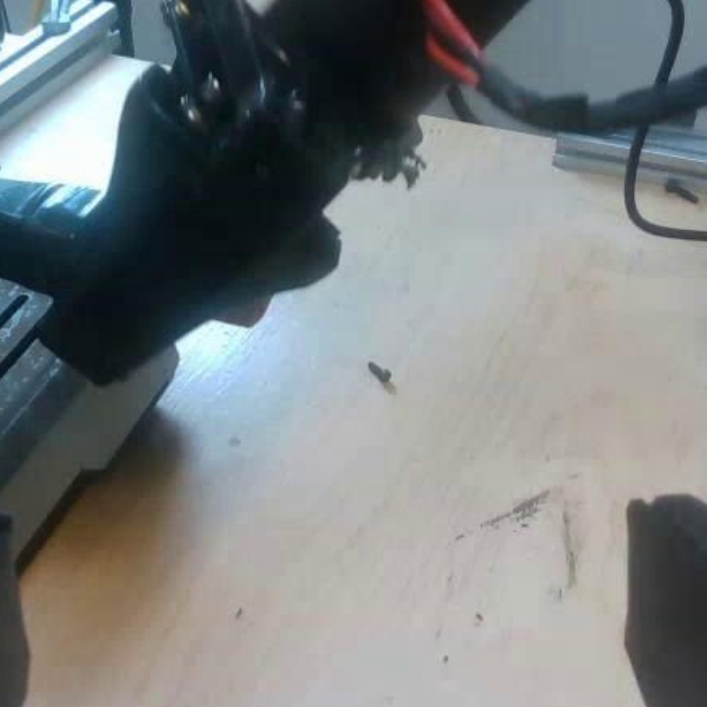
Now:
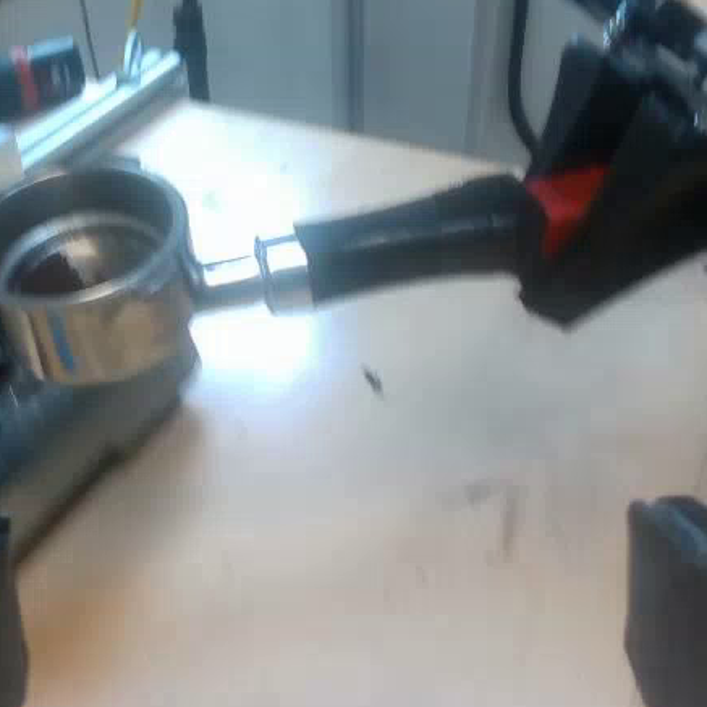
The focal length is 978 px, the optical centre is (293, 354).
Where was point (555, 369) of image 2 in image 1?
[586, 355]
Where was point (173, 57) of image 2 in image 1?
[106, 3]
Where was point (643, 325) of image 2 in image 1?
[673, 303]
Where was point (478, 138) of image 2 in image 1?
hidden
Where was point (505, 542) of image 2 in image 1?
[564, 566]
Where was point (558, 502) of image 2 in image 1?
[618, 513]
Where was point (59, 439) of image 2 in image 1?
[17, 459]
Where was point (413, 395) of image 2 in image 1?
[429, 389]
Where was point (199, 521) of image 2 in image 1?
[193, 553]
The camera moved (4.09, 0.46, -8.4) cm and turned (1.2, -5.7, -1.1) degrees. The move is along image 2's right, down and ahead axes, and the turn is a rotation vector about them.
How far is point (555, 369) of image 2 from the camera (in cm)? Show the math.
Same point in image 1: (586, 355)
Lens distortion: small
Corrected for the turn = (586, 355) rotated by (-1.2, 5.7, 1.1) degrees = (695, 383)
Parallax in x = 695 − 555 = 140 px
Pixels from centre = 695 − 293 = 402 px
Depth = (focal length × move right − pixels from centre × move ahead) ÷ parallax = (978 × 4.09 − 402 × (-8.4)) ÷ 140 = (4000.02 − (-3376.8)) ÷ 140 = 7376.82 ÷ 140 = 52.7 cm
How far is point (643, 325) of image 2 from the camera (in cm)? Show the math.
Same point in image 1: (673, 303)
Lens distortion: small
Corrected for the turn = (673, 303) rotated by (-1.2, 5.7, 1.1) degrees = (790, 330)
Parallax in x = 790 − 643 = 147 px
Pixels from centre = 790 − 293 = 497 px
Depth = (focal length × move right − pixels from centre × move ahead) ÷ parallax = (978 × 4.09 − 497 × (-8.4)) ÷ 147 = (4000.02 − (-4174.8)) ÷ 147 = 8174.82 ÷ 147 = 55.6 cm
